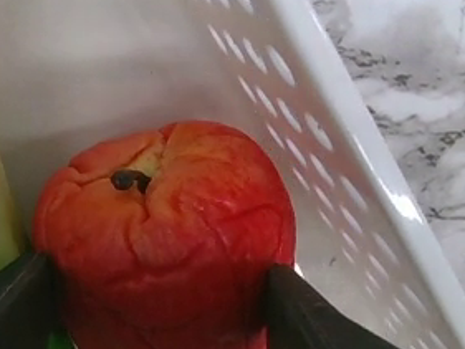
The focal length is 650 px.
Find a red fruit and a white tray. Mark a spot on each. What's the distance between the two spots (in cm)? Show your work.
Red fruit: at (164, 224), depth ≈ 13.6 cm
White tray: at (149, 7), depth ≈ 17.6 cm
Difference in the image plane ≈ 5.7 cm
Depth difference = 17.6 - 13.6 = 4.0 cm
Total distance = √(difference in the image plane² + depth difference²) = √(5.7² + 4.0²) = 7.0 cm
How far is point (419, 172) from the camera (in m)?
0.207
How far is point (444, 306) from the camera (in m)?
0.124
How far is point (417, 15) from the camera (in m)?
0.189
